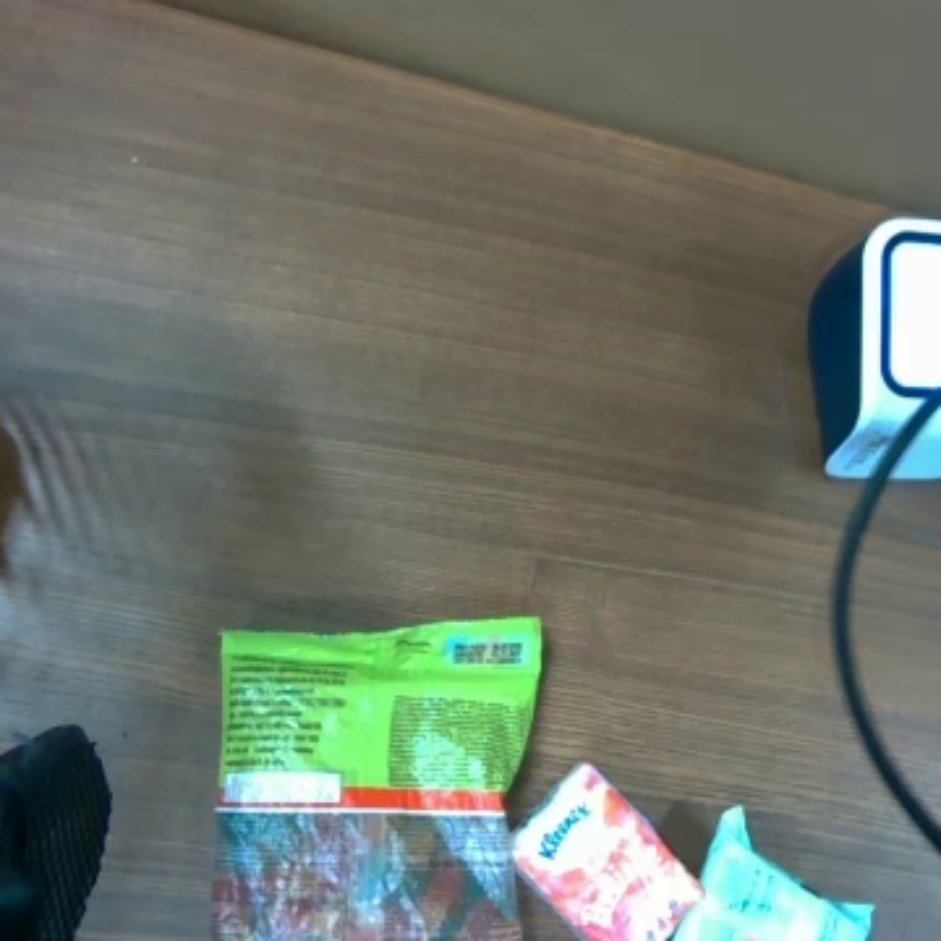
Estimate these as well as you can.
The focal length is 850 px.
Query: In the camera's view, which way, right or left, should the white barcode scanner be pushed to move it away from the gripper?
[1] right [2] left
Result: [1]
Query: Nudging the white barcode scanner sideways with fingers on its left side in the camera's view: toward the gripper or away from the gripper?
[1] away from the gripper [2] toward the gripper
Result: [1]
